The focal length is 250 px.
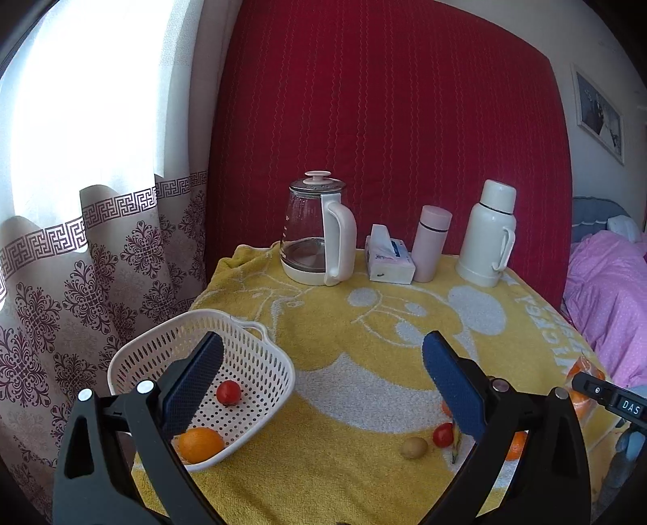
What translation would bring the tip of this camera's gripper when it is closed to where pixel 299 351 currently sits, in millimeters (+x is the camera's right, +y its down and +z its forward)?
(-29, 82, 191)

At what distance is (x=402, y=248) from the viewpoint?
1.758ft

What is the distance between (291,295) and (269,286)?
0.184 ft

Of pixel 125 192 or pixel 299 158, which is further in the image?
pixel 299 158

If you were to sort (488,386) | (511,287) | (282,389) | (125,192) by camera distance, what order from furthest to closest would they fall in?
(511,287) > (125,192) > (282,389) > (488,386)

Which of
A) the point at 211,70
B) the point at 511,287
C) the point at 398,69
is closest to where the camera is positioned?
the point at 511,287

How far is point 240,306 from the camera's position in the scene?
15.62 inches

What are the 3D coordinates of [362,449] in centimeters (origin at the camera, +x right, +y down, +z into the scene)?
(4.2, 18.9, 20.0)

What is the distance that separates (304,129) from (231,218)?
1.417 ft

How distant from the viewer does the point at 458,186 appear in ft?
2.683

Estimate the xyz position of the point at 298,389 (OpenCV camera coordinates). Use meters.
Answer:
(-0.027, 0.147, 0.268)

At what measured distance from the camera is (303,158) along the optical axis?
82.5 cm

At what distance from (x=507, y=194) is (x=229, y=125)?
0.937m

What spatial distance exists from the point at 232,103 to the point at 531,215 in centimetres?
135.0

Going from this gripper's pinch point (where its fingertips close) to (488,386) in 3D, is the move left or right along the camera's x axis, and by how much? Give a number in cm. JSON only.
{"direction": "right", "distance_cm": 5.7}

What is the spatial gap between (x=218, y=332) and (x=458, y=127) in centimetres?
103.4

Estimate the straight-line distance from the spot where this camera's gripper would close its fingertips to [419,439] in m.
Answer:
0.183

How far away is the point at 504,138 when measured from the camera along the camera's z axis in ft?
2.436

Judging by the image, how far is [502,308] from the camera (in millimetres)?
416

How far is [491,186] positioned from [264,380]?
57.2cm

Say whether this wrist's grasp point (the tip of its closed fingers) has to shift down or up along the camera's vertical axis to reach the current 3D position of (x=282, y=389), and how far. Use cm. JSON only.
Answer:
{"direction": "down", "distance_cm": 8.9}

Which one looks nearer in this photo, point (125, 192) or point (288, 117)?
point (125, 192)

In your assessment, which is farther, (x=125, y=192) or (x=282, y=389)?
(x=125, y=192)

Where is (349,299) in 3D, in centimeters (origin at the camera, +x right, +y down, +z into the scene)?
(5.1, 6.2, 44.2)

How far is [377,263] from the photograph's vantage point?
0.486 meters

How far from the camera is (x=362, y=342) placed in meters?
0.346

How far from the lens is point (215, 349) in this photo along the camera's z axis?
0.325 ft
